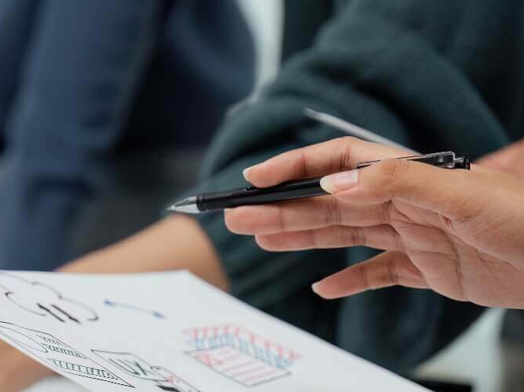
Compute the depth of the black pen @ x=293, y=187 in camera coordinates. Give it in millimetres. About 819 millimetres.
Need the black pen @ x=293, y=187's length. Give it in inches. I'd say 5.3 inches.
